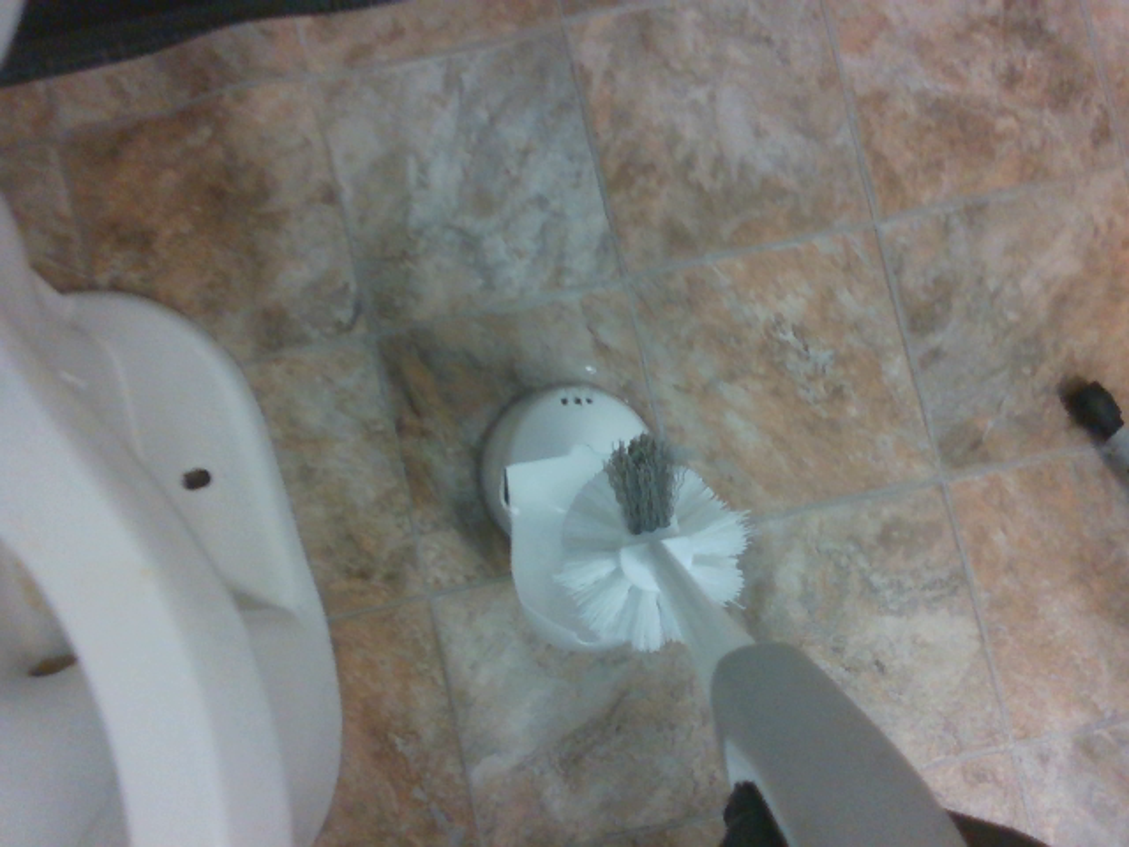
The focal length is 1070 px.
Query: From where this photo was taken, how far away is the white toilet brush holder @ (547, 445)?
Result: roughly 62.9 centimetres
